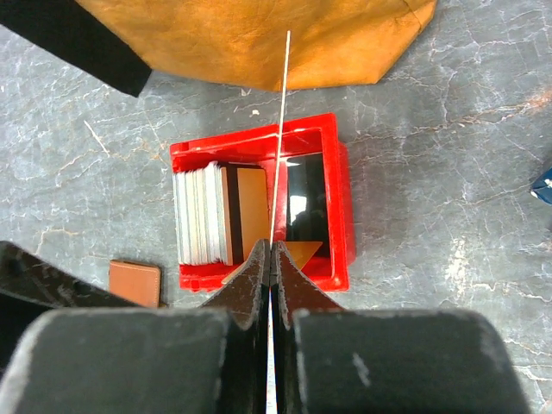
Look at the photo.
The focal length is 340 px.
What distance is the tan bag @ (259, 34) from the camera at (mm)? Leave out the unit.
229
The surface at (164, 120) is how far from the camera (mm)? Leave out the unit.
386
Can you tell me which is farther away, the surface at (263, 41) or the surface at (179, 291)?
surface at (179, 291)
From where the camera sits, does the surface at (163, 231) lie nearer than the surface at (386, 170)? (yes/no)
No
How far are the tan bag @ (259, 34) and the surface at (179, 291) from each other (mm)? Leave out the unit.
278
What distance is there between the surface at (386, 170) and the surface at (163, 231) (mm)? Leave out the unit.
253
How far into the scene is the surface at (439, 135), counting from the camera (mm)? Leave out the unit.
268
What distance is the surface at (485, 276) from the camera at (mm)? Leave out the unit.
256
